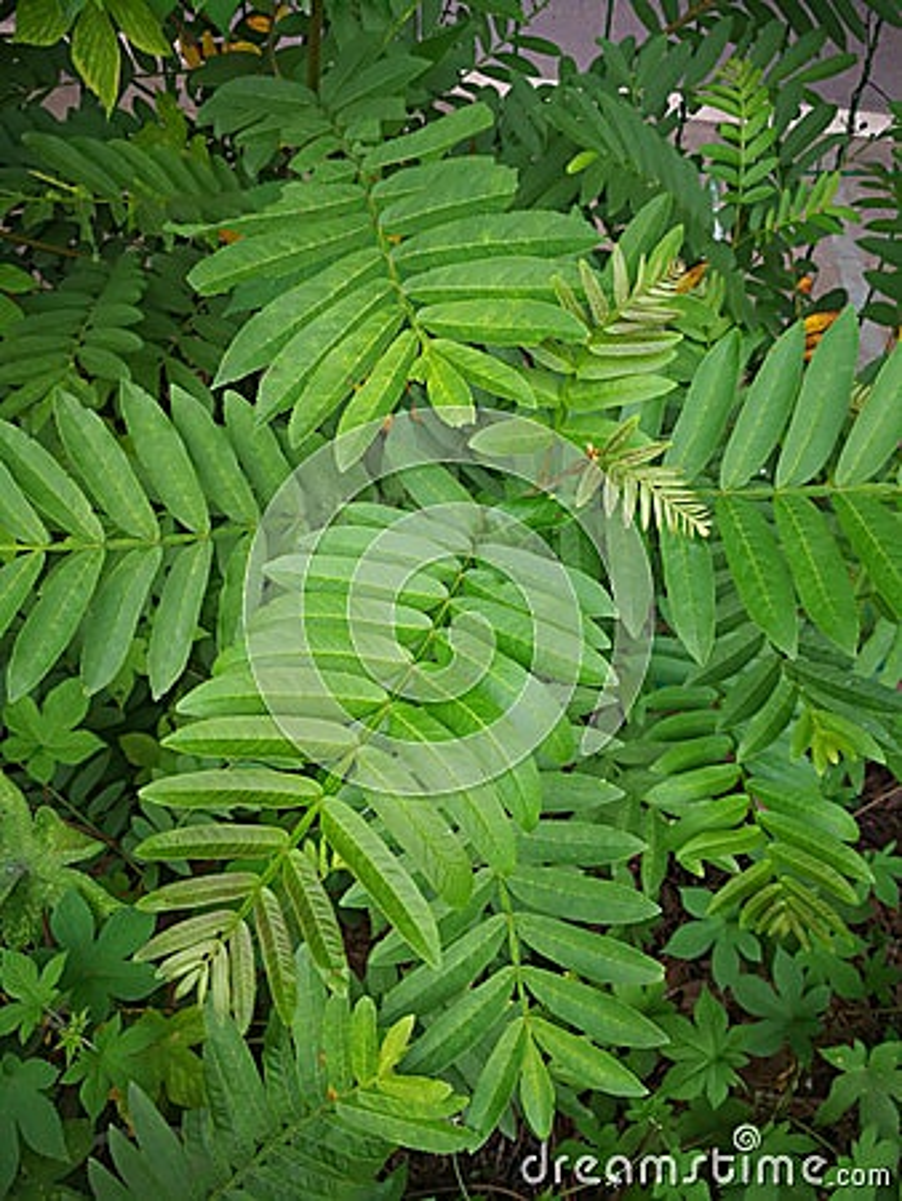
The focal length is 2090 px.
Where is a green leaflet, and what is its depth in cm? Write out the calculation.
Location: (495, 238)
Edges: (393, 252), (593, 230)
Size in pixels = √((593 − 393)² + (252 − 230)²) = 201 px
True size ≈ 6.2 cm
Depth = focal length × true size / size in pixels = 2090 × 6.2 / 201 = 64.5 cm
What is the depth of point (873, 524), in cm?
63.5
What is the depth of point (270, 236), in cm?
66.1
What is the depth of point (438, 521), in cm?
62.3
